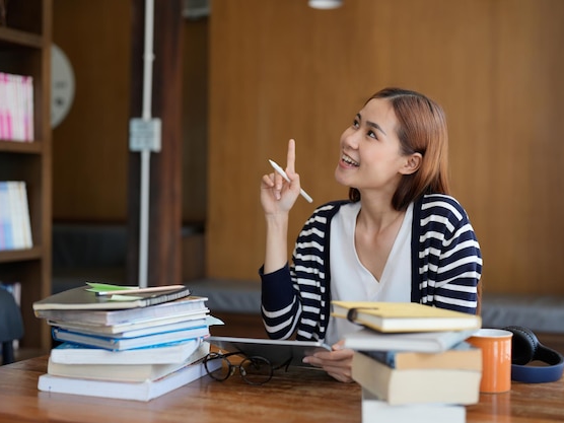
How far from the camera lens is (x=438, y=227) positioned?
208 cm

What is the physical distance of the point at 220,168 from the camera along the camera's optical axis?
15.2 feet

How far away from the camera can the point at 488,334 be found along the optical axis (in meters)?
1.61

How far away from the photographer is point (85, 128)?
566 cm

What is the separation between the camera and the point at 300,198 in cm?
445

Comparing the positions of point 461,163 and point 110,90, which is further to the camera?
point 110,90

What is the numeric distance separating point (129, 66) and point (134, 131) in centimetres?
164

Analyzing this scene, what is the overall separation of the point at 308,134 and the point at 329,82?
303 millimetres

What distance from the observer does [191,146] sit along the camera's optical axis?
5291 mm

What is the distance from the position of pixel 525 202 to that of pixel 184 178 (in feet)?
7.36

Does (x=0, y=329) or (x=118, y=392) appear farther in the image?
(x=0, y=329)

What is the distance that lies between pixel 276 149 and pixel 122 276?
44.2 inches

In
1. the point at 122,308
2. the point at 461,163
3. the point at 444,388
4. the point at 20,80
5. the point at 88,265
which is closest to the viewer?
the point at 444,388

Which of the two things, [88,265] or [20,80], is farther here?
[88,265]

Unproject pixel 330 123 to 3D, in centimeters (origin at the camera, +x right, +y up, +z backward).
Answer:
(26, 48, -439)

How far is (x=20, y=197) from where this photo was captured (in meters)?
3.40

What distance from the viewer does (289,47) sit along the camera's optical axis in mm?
4461

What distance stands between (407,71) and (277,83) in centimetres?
73

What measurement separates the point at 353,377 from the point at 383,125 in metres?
0.95

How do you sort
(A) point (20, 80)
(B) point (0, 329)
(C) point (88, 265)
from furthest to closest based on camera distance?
(C) point (88, 265) > (A) point (20, 80) > (B) point (0, 329)

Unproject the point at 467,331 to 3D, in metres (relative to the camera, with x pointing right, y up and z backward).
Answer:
(0.31, -0.20, -1.34)

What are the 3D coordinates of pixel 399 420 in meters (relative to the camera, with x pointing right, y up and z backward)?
(0.19, -0.33, -1.28)

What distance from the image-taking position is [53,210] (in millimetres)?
5810
